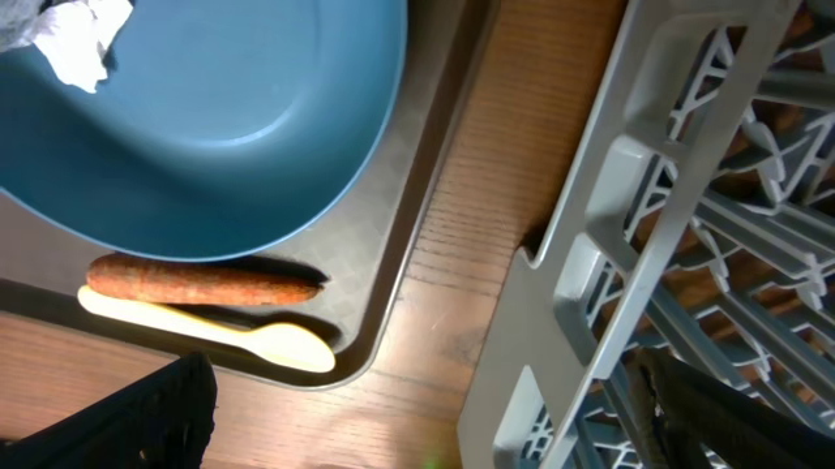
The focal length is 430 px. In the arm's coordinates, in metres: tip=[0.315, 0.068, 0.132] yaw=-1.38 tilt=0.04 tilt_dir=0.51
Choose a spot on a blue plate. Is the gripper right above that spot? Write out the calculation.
Blue plate: pixel (184, 164)
Going straight down, the gripper lands at: (418, 199)
Error right in the image ≈ -0.122 m
Error up in the image ≈ 0.018 m
Image right, in the arm's axes = (cos(yaw), sin(yaw)) = (cos(-1.38), sin(-1.38)) = (0.190, -0.982)
Image up, in the arm's axes = (-sin(yaw), cos(yaw)) = (0.982, 0.190)
Move = error right * image right + error up * image up = -0.122 * (0.190, -0.982) + 0.018 * (0.982, 0.190) = (-0.006, 0.123) m
Target = tip + move = (0.315, 0.068) + (-0.006, 0.123) = (0.309, 0.191) m
Length of the move = sqrt((-0.006)^2 + 0.123^2) = 0.123 m
Lined up (within 0.02 m)? 0.123 >= 0.02, so no
